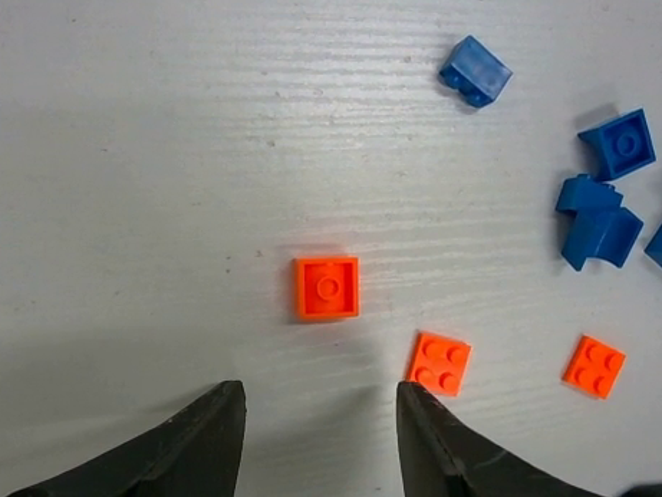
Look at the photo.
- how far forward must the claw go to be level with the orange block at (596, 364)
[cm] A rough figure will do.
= 2
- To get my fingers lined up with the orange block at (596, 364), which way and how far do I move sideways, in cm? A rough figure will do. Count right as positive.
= +8
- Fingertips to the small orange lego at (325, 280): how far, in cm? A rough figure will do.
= 3
